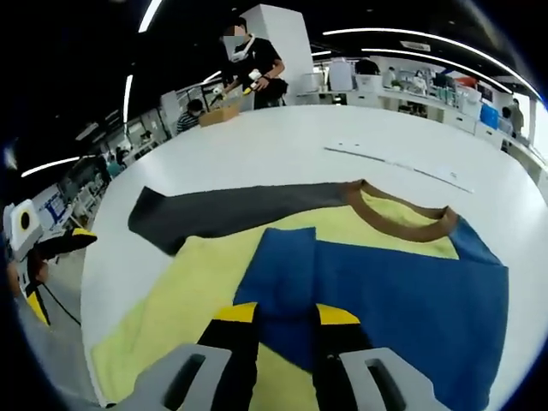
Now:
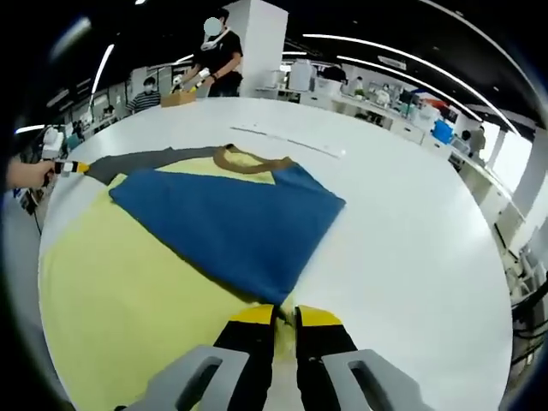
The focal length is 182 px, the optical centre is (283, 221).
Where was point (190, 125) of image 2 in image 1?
[260, 145]
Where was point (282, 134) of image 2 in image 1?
[397, 155]
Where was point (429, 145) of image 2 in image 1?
[482, 133]
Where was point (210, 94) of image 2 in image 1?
[255, 106]
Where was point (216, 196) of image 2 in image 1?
[411, 303]
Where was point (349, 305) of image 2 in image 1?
out of view
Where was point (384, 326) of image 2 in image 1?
out of view
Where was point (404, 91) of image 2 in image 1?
[436, 74]
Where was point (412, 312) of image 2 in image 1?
out of view
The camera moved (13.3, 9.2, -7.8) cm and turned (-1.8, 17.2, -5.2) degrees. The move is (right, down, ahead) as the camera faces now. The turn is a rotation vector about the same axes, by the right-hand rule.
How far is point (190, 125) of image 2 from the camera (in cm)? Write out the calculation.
Match in image 1: (260, 145)
Lens distortion: too large to triangulate
Depth by eye ≈ 45.6 cm
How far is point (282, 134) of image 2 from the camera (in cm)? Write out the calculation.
Match in image 1: (397, 155)
Lens distortion: too large to triangulate
Depth by eye ≈ 39.4 cm
